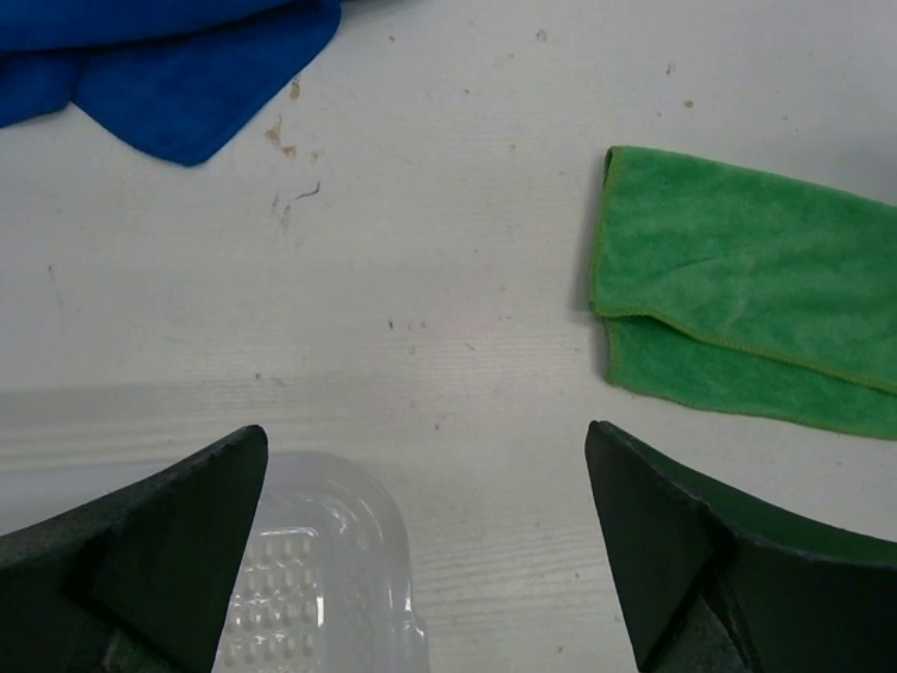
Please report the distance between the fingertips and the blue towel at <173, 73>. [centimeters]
28.7 cm
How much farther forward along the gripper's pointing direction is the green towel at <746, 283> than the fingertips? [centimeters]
17.0 cm
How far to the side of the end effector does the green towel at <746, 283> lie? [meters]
0.189 m to the right
